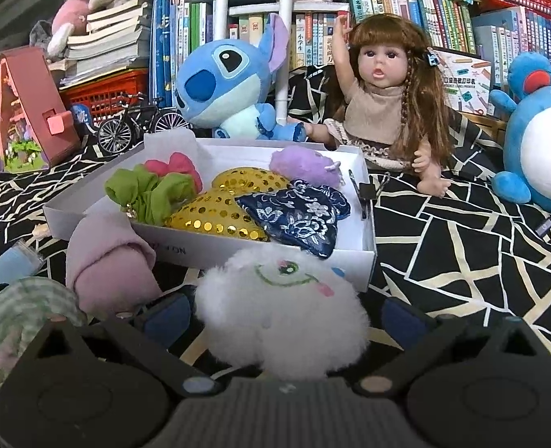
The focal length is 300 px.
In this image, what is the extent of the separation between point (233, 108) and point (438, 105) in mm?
264

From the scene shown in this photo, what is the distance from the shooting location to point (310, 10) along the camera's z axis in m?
0.406

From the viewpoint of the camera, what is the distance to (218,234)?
214 mm

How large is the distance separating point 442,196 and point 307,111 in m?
0.256

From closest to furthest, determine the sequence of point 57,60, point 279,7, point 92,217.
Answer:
point 92,217 < point 279,7 < point 57,60

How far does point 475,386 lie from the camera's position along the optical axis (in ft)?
0.153

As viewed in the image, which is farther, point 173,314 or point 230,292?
point 230,292

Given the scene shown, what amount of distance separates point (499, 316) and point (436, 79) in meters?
0.291

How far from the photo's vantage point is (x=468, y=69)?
37.6 cm

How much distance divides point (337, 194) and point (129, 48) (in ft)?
1.503

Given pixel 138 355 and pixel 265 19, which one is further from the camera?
pixel 265 19

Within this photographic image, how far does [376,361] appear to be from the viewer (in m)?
0.150

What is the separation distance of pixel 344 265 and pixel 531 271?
0.190 m

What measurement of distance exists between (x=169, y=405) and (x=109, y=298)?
0.435ft

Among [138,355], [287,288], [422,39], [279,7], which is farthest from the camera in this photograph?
[279,7]

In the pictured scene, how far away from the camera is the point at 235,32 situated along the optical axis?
448mm

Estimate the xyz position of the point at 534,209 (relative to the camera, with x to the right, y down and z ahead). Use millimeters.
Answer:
(337, -19, 292)

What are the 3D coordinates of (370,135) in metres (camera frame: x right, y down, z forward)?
(0.126, -0.119, 0.384)

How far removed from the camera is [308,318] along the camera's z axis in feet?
0.450

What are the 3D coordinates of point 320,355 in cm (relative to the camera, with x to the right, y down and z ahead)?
(2.0, 6.1, 13.1)

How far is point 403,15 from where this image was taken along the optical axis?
406mm

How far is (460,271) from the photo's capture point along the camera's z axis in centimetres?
21.2

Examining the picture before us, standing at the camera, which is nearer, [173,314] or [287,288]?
[173,314]
